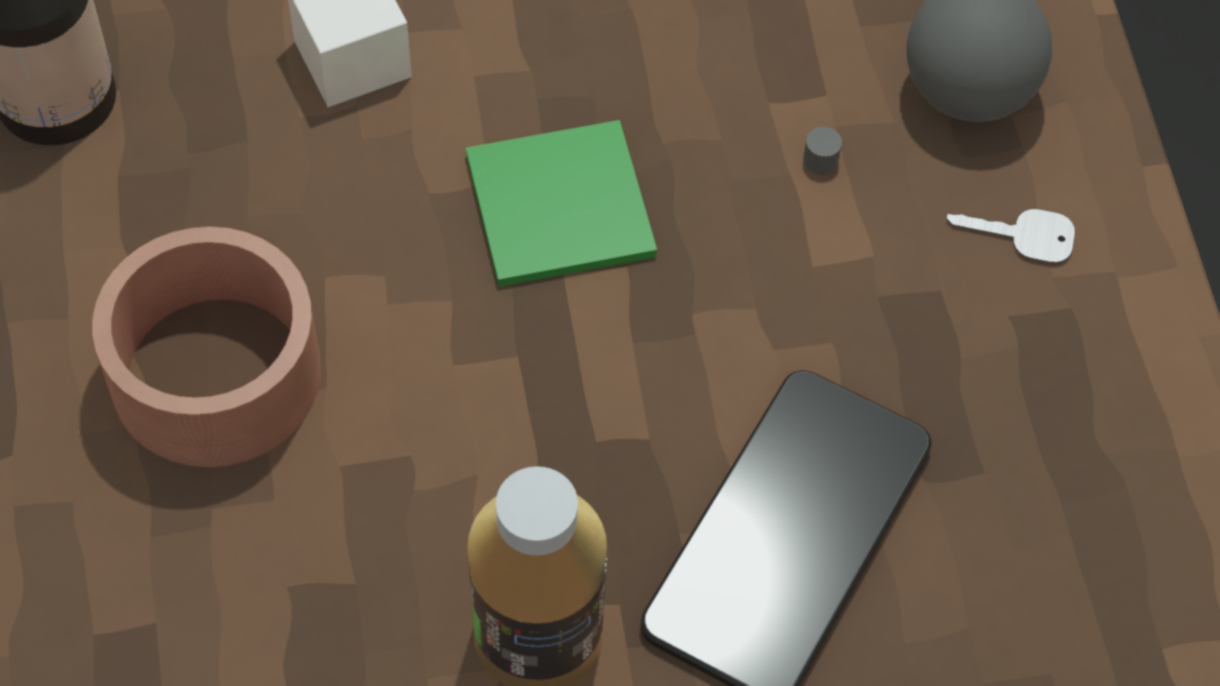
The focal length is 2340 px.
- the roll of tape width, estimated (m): 0.09
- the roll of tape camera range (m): 1.03
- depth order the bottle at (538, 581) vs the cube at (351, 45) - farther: cube
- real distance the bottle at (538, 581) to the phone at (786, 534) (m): 0.15
